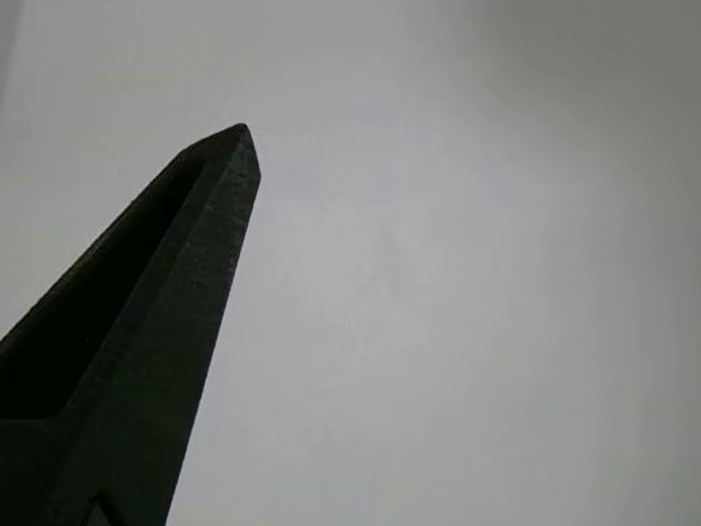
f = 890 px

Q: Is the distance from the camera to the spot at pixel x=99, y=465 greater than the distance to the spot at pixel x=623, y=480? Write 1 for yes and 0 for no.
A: 0
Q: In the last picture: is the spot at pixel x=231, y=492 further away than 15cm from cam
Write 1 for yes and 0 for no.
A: 1
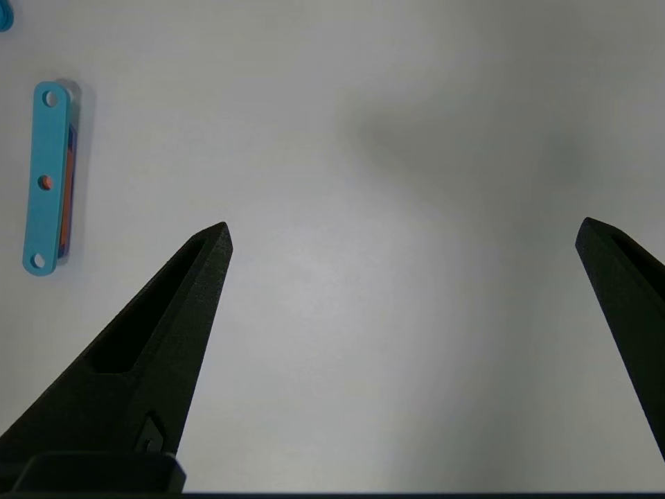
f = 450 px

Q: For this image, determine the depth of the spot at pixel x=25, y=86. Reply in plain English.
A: About 29.4cm.
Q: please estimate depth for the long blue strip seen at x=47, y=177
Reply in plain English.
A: 29.4cm from the camera.
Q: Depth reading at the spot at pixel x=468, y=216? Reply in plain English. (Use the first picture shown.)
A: The spot at pixel x=468, y=216 sits about 27.2cm away.
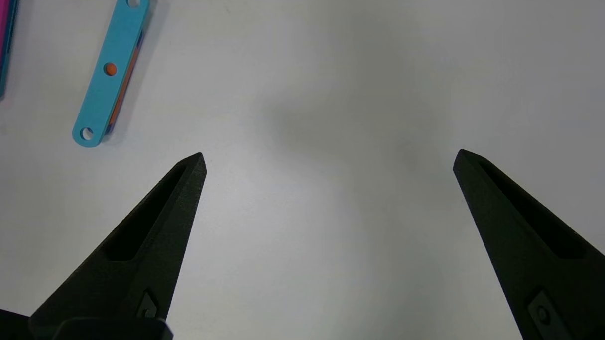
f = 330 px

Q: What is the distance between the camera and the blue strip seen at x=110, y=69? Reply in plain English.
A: It's about 23.7cm away.
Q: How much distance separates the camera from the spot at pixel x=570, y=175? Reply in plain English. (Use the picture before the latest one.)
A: That's 26.1cm.
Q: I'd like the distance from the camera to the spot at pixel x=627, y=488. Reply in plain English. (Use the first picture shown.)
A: Somewhere near 28.3cm.
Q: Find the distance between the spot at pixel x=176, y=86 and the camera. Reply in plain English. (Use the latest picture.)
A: The camera is 24.9cm from the spot at pixel x=176, y=86.
